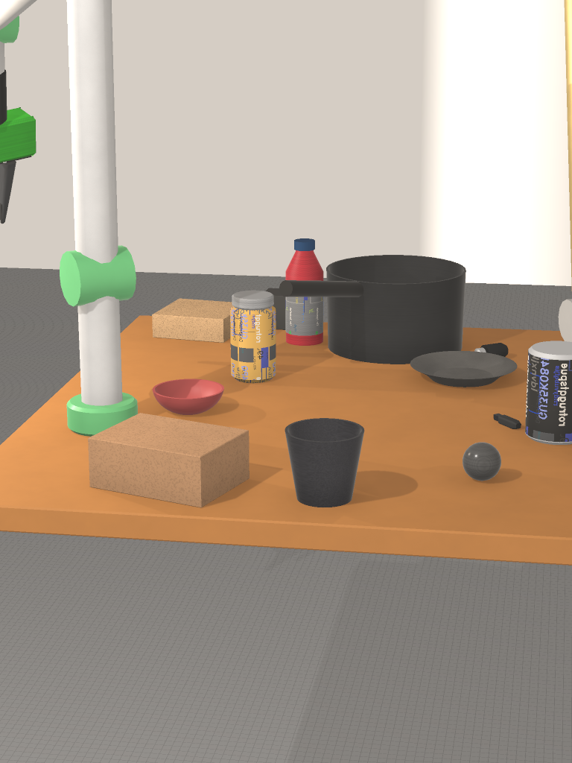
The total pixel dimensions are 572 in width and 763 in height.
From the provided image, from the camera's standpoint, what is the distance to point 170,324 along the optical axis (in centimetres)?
242.5

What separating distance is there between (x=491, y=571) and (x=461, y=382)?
1.660 metres

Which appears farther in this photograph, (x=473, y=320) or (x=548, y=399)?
(x=473, y=320)

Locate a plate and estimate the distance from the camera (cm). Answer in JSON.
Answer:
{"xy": [463, 367], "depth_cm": 225.7}

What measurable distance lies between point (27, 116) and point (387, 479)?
76.1 cm

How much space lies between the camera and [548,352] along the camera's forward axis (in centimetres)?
192.3

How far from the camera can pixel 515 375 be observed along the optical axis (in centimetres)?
223.1

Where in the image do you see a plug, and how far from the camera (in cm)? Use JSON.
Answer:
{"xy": [507, 421], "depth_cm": 200.5}

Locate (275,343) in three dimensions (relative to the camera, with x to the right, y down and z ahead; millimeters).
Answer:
(-14, -51, 2204)

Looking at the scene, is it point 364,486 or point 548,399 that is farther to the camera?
point 548,399

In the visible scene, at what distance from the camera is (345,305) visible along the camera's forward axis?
2299 millimetres

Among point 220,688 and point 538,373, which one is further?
point 220,688

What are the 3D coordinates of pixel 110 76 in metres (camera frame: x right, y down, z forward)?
(-0.202, -0.351, 1.887)

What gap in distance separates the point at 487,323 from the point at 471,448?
4232 millimetres

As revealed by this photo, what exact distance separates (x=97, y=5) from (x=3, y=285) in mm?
4877

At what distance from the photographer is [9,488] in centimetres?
180.4

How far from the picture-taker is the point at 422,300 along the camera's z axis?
226.8 centimetres

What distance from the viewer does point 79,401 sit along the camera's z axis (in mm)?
2002

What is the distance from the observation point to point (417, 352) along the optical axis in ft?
7.509
